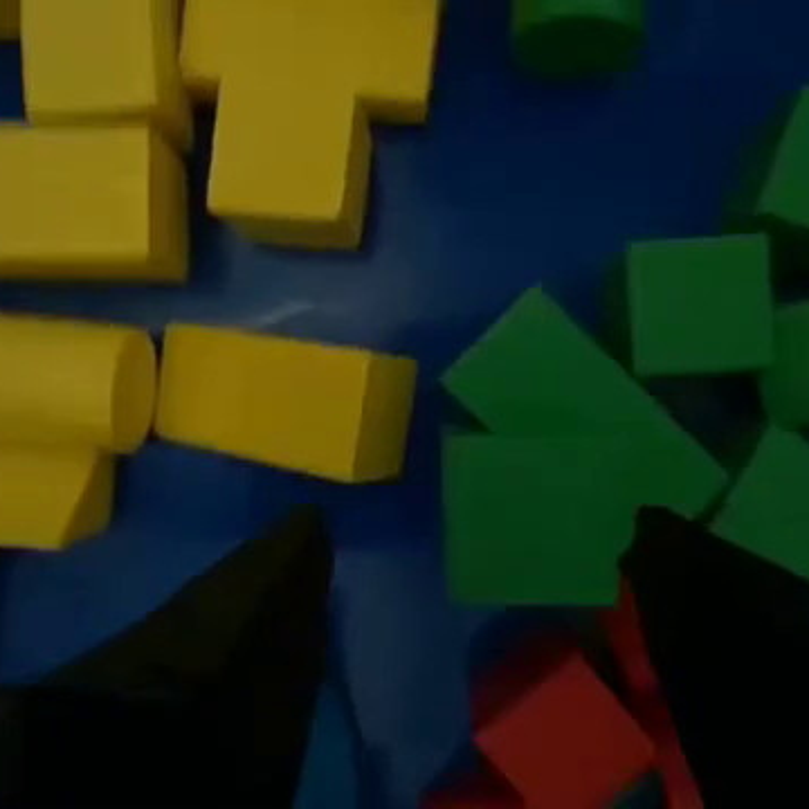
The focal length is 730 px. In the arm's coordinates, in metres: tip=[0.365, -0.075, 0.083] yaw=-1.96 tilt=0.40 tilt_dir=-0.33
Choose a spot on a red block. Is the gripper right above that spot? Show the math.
Red block: pixel (551, 724)
Going straight down, the gripper lands at: (464, 515)
Offset right in the image ≈ 0.022 m
Offset up in the image ≈ -0.051 m
Image right, in the arm's axes = (cos(yaw), sin(yaw)) = (cos(-1.96), sin(-1.96)) = (-0.379, -0.925)
Image up, in the arm's axes = (-sin(yaw), cos(yaw)) = (0.925, -0.379)
Move = offset right * image right + offset up * image up = 0.022 * (-0.379, -0.925) + (-0.051) * (0.925, -0.379) = (-0.056, -0.001) m
New position = tip + move = (0.365, -0.075) + (-0.056, -0.001) = (0.309, -0.076) m
Length of the move = sqrt((-0.056)^2 + (-0.001)^2) = 0.056 m
Lined up (within 0.02 m)? 0.056 >= 0.02, so no
